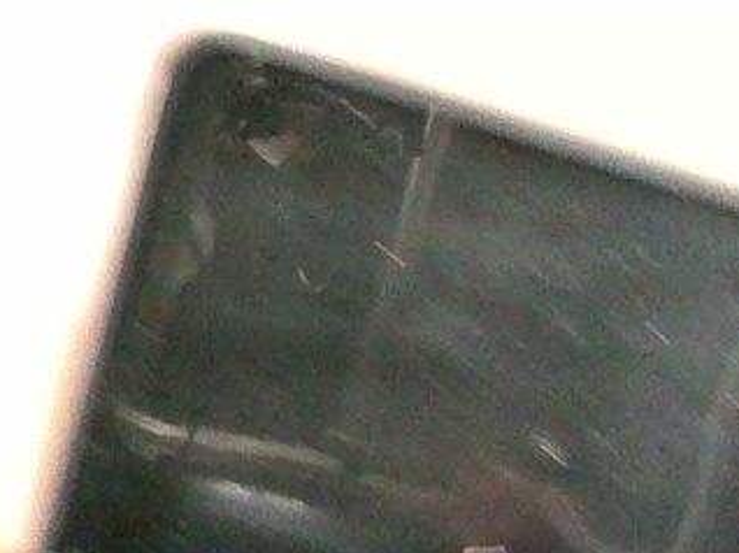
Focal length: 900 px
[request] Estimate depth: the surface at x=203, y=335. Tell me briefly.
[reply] About 31.9 centimeters from the camera.
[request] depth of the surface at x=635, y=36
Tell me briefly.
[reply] That's 29.2 centimeters.
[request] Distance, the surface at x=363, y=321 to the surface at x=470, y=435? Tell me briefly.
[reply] The distance is about 6.0 centimeters.
